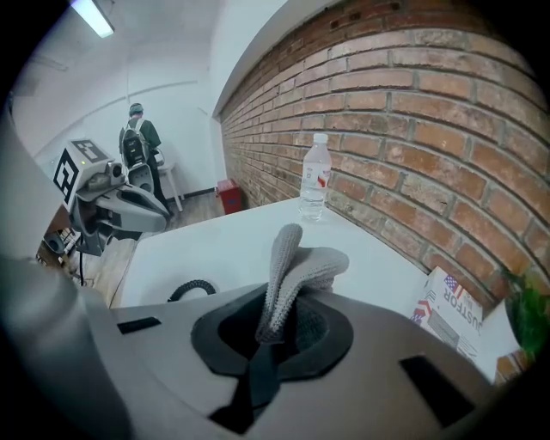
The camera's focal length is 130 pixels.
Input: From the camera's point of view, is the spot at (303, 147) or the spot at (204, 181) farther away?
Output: The spot at (204, 181)
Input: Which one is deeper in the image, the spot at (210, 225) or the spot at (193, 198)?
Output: The spot at (193, 198)
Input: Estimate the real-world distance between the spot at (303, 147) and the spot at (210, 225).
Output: ~43.3 cm
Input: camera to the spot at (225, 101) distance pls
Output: ~116.9 cm
